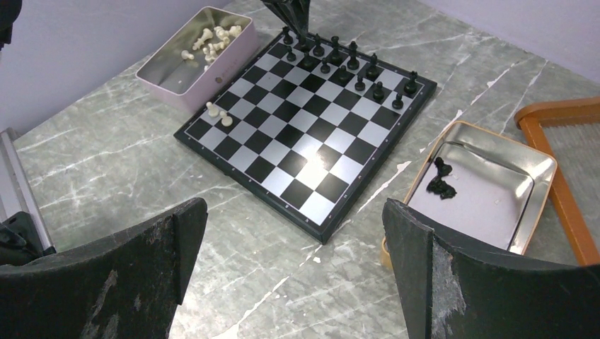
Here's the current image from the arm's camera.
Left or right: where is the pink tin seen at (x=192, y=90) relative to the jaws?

left

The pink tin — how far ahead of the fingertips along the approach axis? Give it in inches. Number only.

12.1

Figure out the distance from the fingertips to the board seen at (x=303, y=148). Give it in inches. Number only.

10.7

